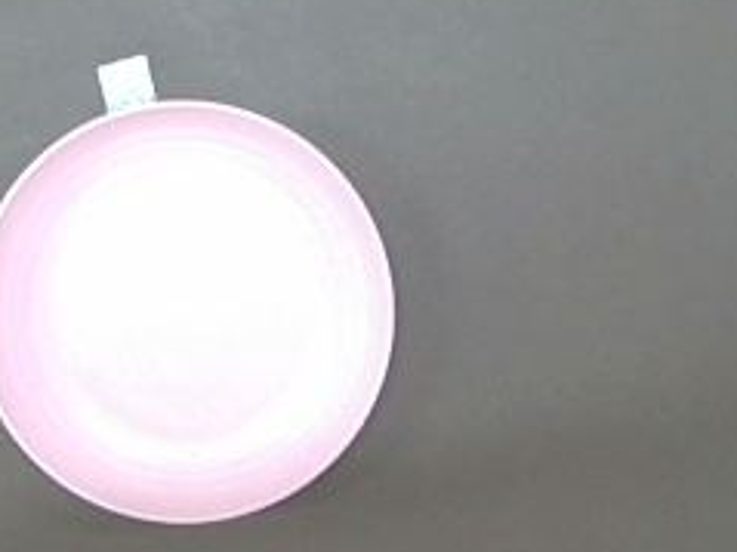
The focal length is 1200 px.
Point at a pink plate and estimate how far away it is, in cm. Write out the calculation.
Position in the image: (186, 291)
Opposite edges: (183, 103), (183, 522)
Size in the image = 522 - 103 = 419 px
True size ≈ 19.9 cm
Depth = focal length · true size / size in the image = 1200 · 19.9 / 419 = 57.0 cm
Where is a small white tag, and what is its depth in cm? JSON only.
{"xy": [124, 78], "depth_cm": 56.9}
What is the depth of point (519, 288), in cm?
58.4
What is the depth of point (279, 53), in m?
0.568
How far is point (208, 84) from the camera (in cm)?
57.0
